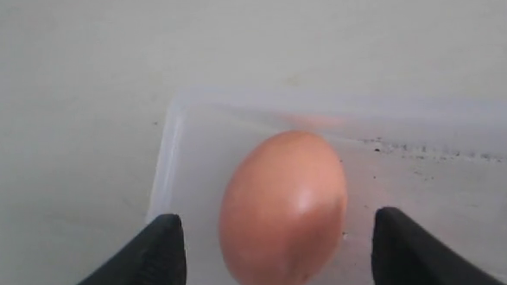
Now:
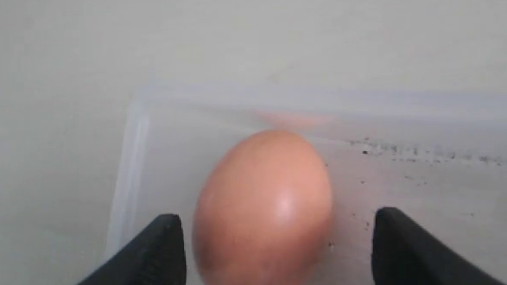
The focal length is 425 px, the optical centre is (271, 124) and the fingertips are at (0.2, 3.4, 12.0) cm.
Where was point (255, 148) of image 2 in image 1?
[277, 147]
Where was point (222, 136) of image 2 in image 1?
[249, 135]
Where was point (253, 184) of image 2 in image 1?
[274, 179]
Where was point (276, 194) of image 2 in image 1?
[295, 189]
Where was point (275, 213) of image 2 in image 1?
[293, 205]
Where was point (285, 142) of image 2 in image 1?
[304, 141]
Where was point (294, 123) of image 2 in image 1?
[309, 123]
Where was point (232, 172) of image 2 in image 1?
[256, 168]
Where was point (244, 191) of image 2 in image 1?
[266, 185]
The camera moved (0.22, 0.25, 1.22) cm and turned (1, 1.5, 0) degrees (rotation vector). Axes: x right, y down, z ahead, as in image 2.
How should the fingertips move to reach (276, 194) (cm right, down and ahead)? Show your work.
Same point in image 1: (295, 189)
Lens distortion: small
With the camera's turn undone = (295, 189) rotated by (-1, -1.5, 0) degrees = (284, 197)
Shift in x = 284 − 276 = 8 px, too small to triangulate
Depth ≈ 11.4 cm
Right of the camera = (x − centre x) × depth / focal length = (276 − 271) × 11.4 / 425 = 0.1 cm
Down from the camera = (y − centre y) × depth / focal length = (194 − 124) × 11.4 / 425 = 1.9 cm
Offset = (right, down, depth) − fingertips = (0.1, 1.9, 11.4) − (0.2, 3.4, 12.0) = (-0.1, -1.5, -0.6) cm
Between the fingers? maybe
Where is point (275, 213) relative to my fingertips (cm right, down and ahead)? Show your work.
Same point in image 1: (293, 205)
Lens distortion: small
With the camera's turn undone = (293, 205) rotated by (-1, -1.5, 0) degrees = (282, 213)
Shift in x = 282 − 275 = 7 px, too small to triangulate
Depth ≈ 11.2 cm
Right of the camera = (x − centre x) × depth / focal length = (275 − 271) × 11.2 / 425 = 0.1 cm
Down from the camera = (y − centre y) × depth / focal length = (213 − 124) × 11.2 / 425 = 2.3 cm
Offset = (right, down, depth) − fingertips = (0.1, 2.3, 11.2) − (0.2, 3.4, 12.0) = (-0.1, -1.1, -0.8) cm
Between the fingers? maybe
